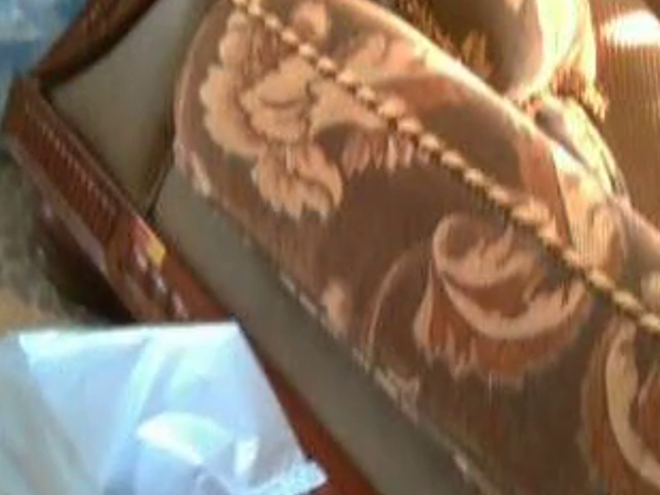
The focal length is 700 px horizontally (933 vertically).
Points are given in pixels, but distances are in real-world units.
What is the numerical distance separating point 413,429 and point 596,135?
29.30 inches

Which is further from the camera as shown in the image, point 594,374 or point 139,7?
point 139,7

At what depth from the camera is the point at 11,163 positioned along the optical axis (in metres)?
1.16

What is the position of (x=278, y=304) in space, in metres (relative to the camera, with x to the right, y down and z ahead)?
(-0.056, 0.048, 0.768)

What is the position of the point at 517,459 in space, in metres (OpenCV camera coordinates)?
(0.152, 0.128, 0.541)

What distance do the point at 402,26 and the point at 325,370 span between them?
0.900 ft

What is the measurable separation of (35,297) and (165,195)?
8.63 inches

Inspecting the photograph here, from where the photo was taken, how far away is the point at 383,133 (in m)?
0.64

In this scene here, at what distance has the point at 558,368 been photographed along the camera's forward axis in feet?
1.77

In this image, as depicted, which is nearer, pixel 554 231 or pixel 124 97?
pixel 554 231

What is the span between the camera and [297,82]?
2.233 feet

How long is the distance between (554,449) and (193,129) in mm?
432

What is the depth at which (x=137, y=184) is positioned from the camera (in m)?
0.88

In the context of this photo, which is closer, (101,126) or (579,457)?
(579,457)

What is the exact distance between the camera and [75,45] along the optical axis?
931 millimetres

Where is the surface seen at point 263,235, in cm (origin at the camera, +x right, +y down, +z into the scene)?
(-6.3, -0.7, 68.5)

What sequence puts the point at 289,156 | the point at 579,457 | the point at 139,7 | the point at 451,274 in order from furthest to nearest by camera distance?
1. the point at 139,7
2. the point at 289,156
3. the point at 451,274
4. the point at 579,457

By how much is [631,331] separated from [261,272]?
40.3cm

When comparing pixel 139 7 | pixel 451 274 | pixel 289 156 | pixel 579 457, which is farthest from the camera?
pixel 139 7

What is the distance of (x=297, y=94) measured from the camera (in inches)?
26.70

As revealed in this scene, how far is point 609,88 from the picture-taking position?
53.89 inches

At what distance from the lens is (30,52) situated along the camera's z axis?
3.705 ft

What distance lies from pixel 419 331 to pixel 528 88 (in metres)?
0.45
